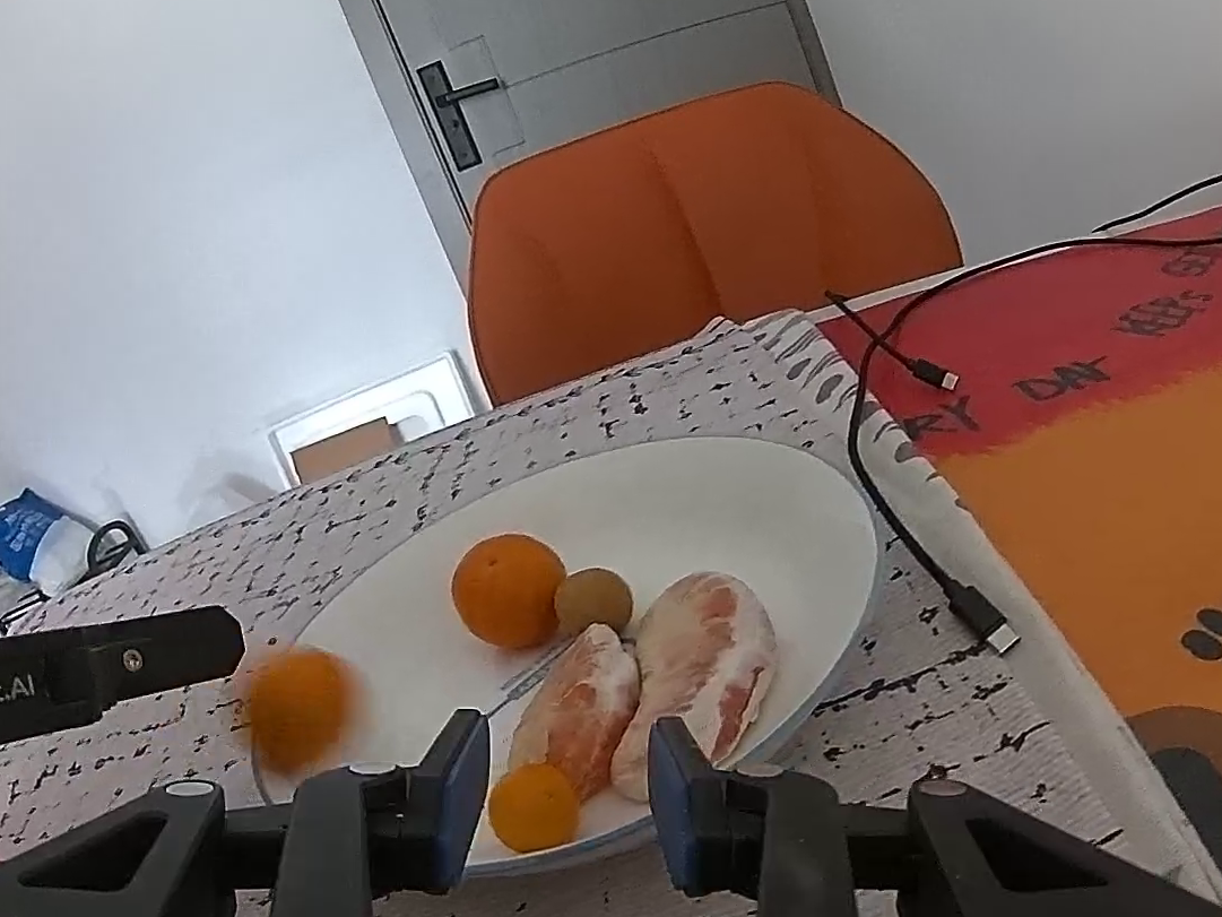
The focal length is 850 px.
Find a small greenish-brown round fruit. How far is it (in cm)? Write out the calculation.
Pixel: (587, 597)
Edge pixels: (554, 604), (632, 598)
Size in pixels = √((632 - 554)² + (604 - 598)²) = 78 px
Physical size ≈ 2.6 cm
Distance from the camera = focal length × physical size / size in pixels = 850 × 2.6 / 78 = 28.3 cm
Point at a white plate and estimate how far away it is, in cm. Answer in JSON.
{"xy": [769, 516], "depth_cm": 28.1}
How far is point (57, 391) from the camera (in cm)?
178.7
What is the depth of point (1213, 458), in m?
0.26
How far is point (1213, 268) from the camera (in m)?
0.39
